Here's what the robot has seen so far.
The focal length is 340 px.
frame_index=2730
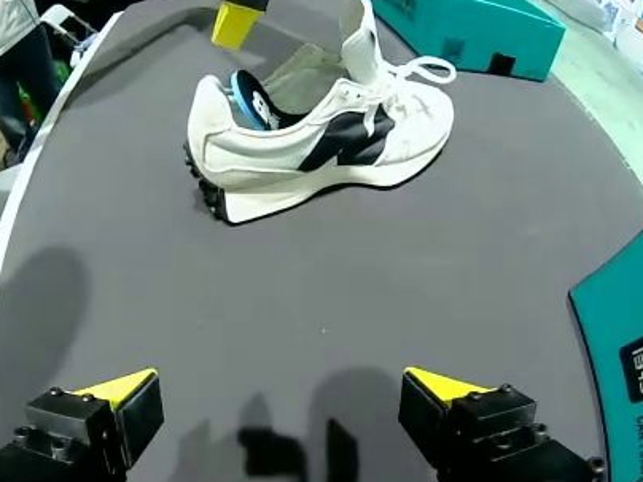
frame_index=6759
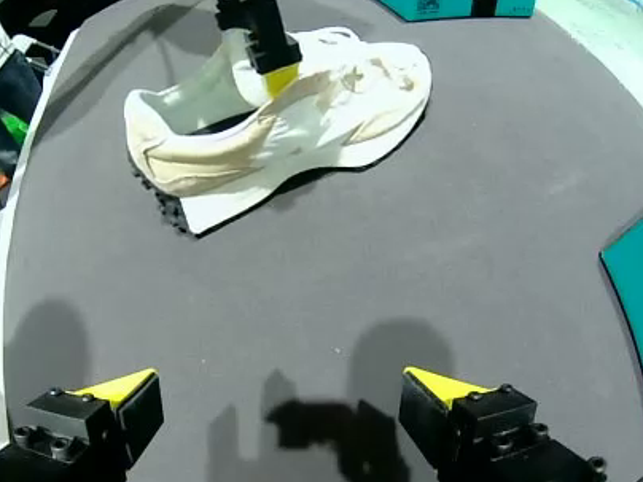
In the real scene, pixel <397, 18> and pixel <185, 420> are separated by 0.561 m, point to point.
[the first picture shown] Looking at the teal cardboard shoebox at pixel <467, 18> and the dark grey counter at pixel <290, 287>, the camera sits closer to the dark grey counter.
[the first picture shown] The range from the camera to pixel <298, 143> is 0.251 m.
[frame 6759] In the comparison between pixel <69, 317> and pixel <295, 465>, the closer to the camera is pixel <295, 465>.
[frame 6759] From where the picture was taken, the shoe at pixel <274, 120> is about 0.224 m away.
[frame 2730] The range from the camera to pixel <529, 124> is 0.430 m.
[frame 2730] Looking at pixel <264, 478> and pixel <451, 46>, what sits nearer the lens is pixel <264, 478>.
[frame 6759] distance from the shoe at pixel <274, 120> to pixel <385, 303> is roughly 0.152 m
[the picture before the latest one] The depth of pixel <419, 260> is 0.294 m.
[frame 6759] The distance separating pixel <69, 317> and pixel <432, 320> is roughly 0.318 m.
